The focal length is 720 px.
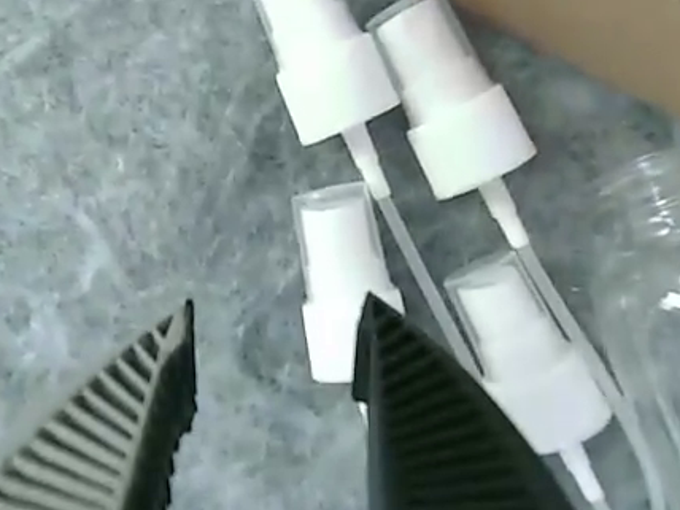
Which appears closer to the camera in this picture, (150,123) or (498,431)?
(498,431)

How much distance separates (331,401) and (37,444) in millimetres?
81

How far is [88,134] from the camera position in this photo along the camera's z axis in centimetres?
15.7

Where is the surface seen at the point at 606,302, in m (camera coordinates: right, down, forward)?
(0.059, 0.011, 0.166)

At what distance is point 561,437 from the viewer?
15.4 centimetres

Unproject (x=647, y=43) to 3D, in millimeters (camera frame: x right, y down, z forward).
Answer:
(61, -42, 150)

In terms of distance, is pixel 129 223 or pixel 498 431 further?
pixel 129 223

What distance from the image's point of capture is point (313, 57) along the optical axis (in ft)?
0.47

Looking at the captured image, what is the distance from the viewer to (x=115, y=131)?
157 mm

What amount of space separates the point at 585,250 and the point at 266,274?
0.07 metres

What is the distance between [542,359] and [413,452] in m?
0.06

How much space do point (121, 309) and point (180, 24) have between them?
0.214 ft

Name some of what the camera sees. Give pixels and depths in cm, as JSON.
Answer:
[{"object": "spray tops", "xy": [339, 275], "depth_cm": 15.1}]

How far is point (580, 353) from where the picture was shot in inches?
6.31

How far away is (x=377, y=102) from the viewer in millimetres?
148

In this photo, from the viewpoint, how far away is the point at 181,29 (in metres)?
0.16

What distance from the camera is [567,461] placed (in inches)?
6.35
